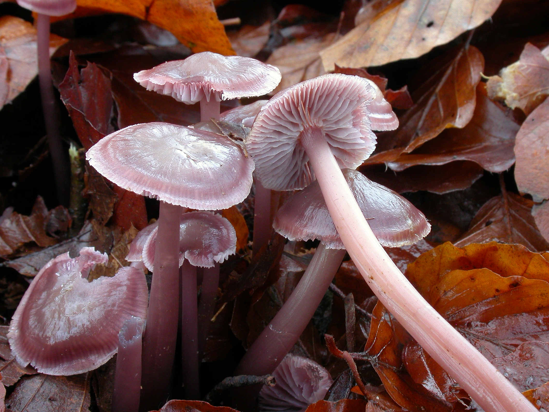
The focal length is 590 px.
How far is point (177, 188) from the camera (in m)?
0.111
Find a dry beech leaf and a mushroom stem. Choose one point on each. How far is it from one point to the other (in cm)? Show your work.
Dry beech leaf: at (470, 141), depth ≈ 18.8 cm
Mushroom stem: at (51, 112), depth ≈ 19.1 cm
Difference in the image plane ≈ 13.4 cm
Depth difference = 19.1 − 18.8 = 0.3 cm
Distance = √(difference in the image plane² + depth difference²) = √(13.4² + 0.3²) = 13.4 cm
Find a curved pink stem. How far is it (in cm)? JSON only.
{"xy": [292, 315], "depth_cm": 14.2}
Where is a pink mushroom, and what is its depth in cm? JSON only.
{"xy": [326, 257], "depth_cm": 14.1}
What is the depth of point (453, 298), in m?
0.142
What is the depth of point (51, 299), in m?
0.132
